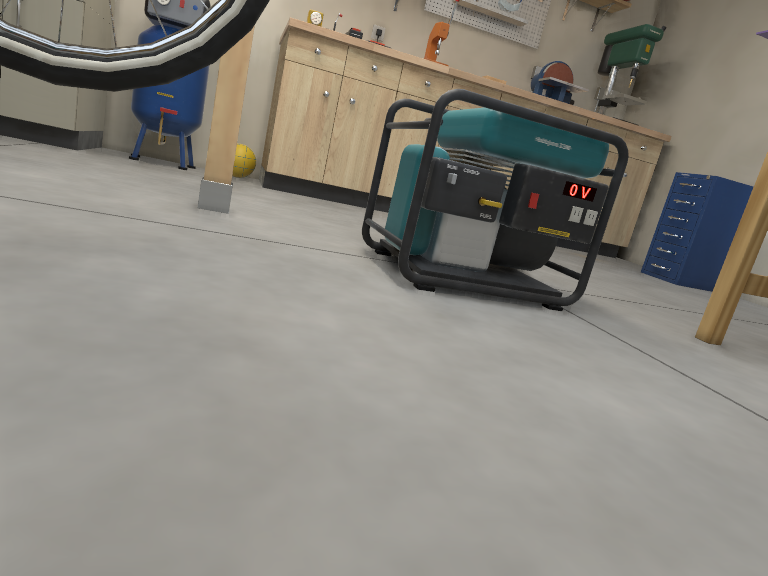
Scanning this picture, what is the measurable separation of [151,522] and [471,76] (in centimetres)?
302.5

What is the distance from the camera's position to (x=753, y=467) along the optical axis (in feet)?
2.28

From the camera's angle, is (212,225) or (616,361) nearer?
(616,361)

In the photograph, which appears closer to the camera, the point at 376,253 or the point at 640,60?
the point at 376,253

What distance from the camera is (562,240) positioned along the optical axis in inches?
141.34

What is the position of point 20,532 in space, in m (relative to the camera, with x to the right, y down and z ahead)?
(-0.241, 0.162, 0.334)

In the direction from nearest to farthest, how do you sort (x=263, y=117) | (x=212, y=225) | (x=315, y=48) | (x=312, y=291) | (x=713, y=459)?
(x=713, y=459), (x=312, y=291), (x=212, y=225), (x=315, y=48), (x=263, y=117)

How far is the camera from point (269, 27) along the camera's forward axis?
316.5 cm

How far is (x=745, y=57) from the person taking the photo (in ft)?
10.20

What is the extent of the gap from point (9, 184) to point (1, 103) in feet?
4.63

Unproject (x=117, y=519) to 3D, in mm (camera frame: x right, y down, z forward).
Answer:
(-192, 167, 363)

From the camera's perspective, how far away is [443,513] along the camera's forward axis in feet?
1.48

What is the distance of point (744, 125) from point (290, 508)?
3667 millimetres

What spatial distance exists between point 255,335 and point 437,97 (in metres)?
2.58

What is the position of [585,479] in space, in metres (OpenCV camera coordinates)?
(0.225, 0.214, 0.564)

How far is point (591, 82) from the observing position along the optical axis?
3862 mm

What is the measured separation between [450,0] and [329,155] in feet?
4.85

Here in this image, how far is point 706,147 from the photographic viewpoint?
3.28m

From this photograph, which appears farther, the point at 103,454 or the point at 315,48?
the point at 315,48

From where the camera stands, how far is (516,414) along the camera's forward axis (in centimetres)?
68.9

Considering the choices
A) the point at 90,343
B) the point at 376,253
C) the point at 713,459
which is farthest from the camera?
the point at 376,253

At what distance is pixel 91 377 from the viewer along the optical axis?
538 millimetres

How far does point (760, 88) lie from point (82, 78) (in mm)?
3589
